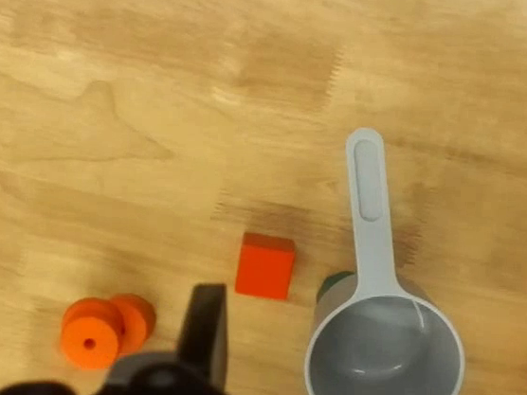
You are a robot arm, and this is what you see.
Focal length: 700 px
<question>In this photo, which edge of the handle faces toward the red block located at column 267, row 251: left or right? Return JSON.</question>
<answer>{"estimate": "left"}</answer>
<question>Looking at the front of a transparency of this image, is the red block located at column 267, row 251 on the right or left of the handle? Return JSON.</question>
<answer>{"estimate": "left"}</answer>
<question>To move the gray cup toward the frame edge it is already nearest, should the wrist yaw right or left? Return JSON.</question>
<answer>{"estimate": "left"}</answer>
